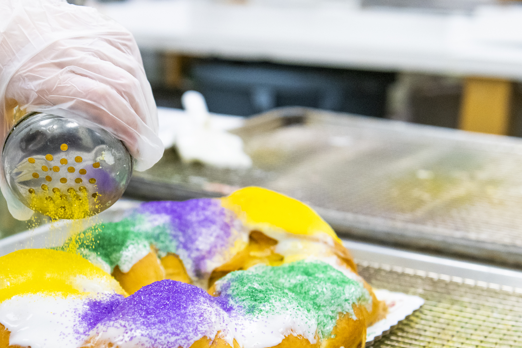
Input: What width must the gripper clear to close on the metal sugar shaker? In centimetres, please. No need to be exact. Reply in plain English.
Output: Best guess: 8 cm.
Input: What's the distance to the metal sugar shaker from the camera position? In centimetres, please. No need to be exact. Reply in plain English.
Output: The metal sugar shaker sits about 67 cm away.
